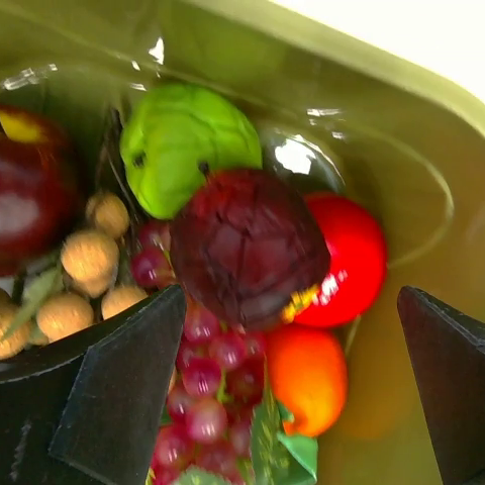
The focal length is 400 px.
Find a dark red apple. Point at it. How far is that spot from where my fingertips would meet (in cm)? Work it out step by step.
Where the fingertips would meet: at (294, 297), depth ≈ 14.9 cm
Dark red apple: at (29, 201), depth ≈ 17.0 cm
Ahead = object depth - fingertip depth = 17.0 - 14.9 = 2.1 cm
Right of the fingertips ≈ -11.6 cm
Down from the fingertips ≈ -3.9 cm
Total distance = sqrt(ahead^2 + right^2 + down^2) = sqrt(2.1^2 + (-11.6)^2 + (-3.9)^2) = 12.4 cm
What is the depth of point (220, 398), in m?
0.186
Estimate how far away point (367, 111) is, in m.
0.157
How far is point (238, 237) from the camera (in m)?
0.146
